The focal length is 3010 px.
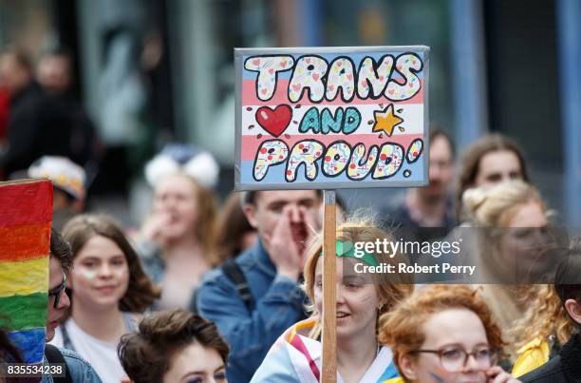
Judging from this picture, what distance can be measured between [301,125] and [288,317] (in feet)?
7.89

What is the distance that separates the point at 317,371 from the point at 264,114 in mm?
838

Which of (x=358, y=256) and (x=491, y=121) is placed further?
(x=491, y=121)

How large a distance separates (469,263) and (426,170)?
33 cm

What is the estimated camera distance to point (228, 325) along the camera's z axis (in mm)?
12086

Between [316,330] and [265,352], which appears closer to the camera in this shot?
[316,330]

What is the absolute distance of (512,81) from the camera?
2644 centimetres

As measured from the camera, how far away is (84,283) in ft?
39.0

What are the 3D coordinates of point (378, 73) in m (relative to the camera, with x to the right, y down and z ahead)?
(0.28, -0.38, 9.69)

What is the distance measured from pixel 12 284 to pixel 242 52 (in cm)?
115

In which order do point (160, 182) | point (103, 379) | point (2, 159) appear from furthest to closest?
point (2, 159), point (160, 182), point (103, 379)

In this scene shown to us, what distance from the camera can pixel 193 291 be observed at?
45.7 feet

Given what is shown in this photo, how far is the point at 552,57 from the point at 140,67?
35.8 feet

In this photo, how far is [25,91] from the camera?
26.6 m

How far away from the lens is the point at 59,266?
9766 millimetres

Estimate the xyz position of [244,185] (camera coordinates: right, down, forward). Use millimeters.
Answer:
(-147, -18, 9648)

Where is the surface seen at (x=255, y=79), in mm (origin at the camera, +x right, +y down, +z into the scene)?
(-111, -359, 9656)

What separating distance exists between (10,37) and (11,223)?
112 ft

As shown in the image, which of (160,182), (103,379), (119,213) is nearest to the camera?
(103,379)

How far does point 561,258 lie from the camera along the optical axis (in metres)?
9.70

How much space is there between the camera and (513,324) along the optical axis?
1030 cm

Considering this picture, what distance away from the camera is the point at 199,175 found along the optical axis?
664 inches

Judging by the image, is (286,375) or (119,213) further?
(119,213)
